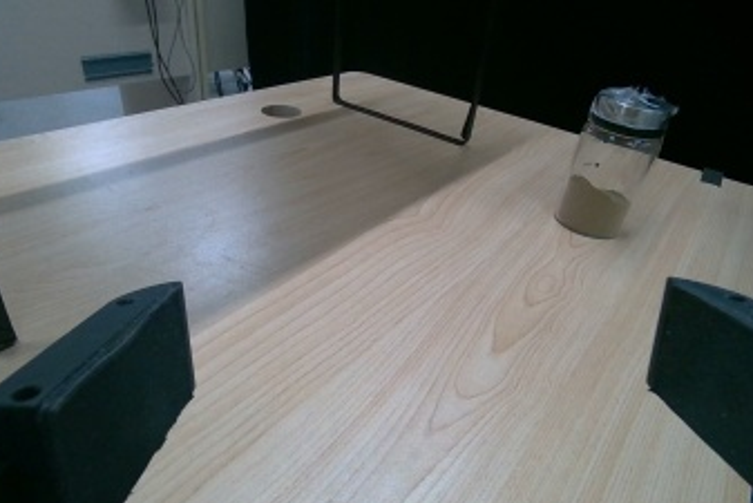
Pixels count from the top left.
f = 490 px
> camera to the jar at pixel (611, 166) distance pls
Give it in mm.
404 mm
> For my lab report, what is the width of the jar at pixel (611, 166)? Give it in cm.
5.8 cm
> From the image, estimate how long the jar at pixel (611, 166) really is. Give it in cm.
12.4 cm
